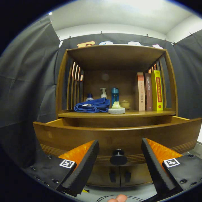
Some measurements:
Who's closer to the camera, the folded blue cloth seen at x=92, y=106 or the small lidded jar seen at x=125, y=104? -> Closer: the folded blue cloth
Who's closer to the camera, the countertop seen at x=150, y=113 or the blue bottle seen at x=114, y=95? -> Closer: the countertop
Who's closer to the camera, the point at x=135, y=36 or the point at x=101, y=80? -> Closer: the point at x=101, y=80
Who's closer to the camera, the pump bottle seen at x=103, y=92 or the point at x=117, y=113? -> Closer: the point at x=117, y=113
